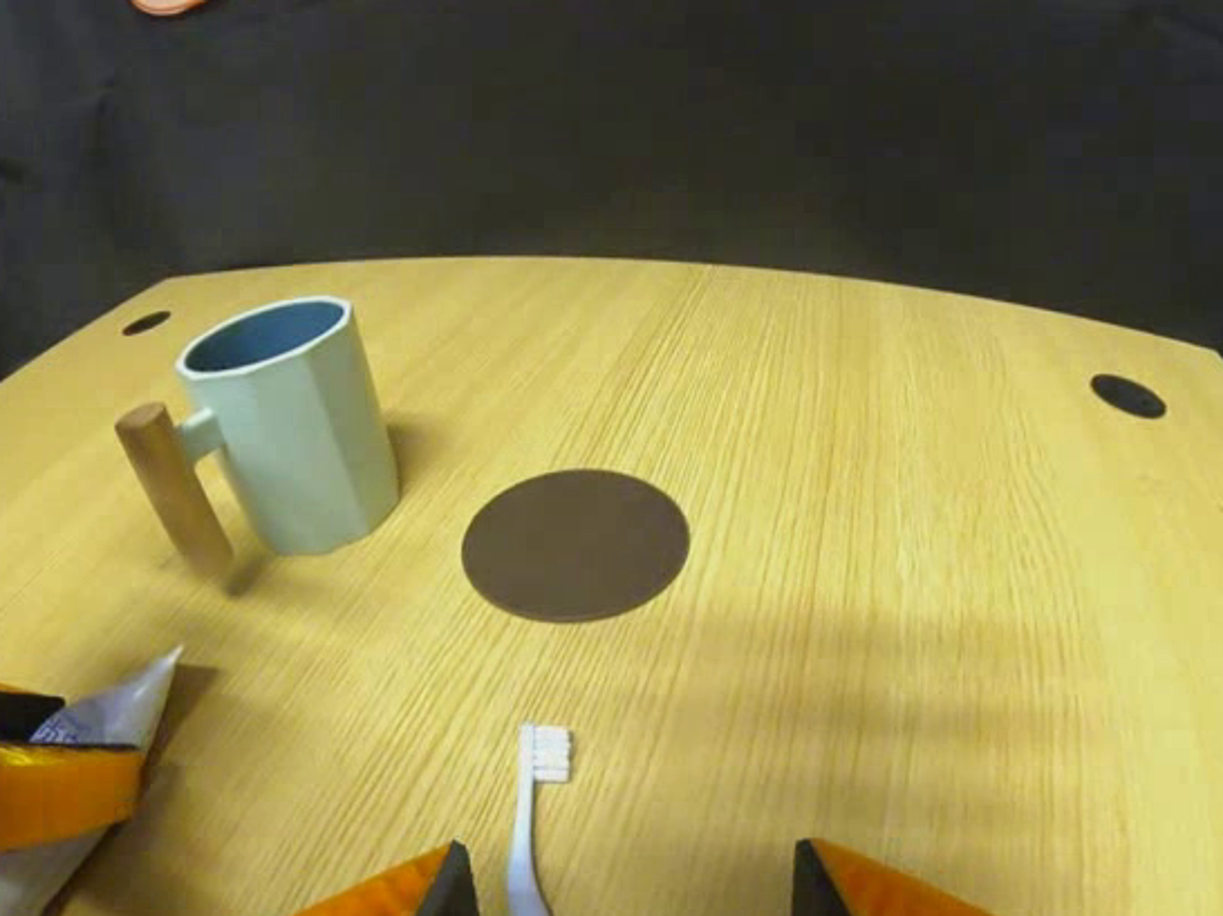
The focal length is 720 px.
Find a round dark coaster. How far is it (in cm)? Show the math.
Position in the image: (572, 547)
Endpoints: (462, 546), (688, 546)
Size in pixels = 688 - 462 = 226 px
Actual size ≈ 9.0 cm
Distance = focal length * actual size / size in pixels = 720 * 9.0 / 226 = 28.7 cm
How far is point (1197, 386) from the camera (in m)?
0.368
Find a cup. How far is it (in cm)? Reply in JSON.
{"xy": [272, 368], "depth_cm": 22.5}
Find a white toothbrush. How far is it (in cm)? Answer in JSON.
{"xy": [540, 742], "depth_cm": 21.1}
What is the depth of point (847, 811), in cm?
18.9
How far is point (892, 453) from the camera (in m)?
0.322
